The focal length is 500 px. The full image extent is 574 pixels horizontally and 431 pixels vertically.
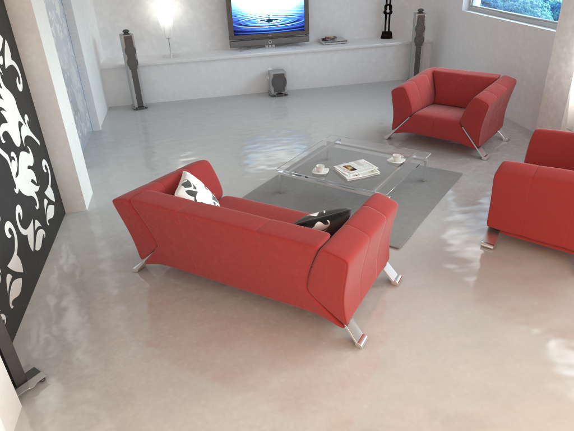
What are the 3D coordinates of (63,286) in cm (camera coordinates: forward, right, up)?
(378, -170, -54)

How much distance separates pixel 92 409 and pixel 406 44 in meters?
7.61

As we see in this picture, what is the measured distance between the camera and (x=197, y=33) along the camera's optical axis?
834 cm

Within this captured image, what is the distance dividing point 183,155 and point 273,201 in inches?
68.7

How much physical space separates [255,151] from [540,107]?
3.37m

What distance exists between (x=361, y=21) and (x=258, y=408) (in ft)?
25.1

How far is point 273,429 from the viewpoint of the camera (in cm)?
260

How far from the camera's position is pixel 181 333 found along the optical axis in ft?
10.7

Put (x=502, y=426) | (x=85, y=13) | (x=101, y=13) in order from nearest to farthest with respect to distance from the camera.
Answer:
(x=502, y=426)
(x=85, y=13)
(x=101, y=13)

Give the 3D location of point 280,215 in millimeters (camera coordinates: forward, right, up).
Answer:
(3803, -49, 2)

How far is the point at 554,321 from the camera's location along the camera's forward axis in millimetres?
3225

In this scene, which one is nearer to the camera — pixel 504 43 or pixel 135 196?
pixel 135 196

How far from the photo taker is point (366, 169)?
4.67 metres

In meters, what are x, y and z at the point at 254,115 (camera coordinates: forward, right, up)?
(7.32, -0.48, 1.47)

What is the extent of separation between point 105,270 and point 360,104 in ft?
16.1

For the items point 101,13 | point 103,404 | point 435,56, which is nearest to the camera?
point 103,404

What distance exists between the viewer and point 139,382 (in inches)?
115

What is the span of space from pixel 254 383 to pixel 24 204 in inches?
90.0

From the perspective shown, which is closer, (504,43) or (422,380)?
(422,380)

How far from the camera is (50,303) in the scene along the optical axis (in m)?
3.60

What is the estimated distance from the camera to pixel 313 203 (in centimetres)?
479

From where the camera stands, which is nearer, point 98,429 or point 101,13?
point 98,429

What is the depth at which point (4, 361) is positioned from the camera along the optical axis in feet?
9.12
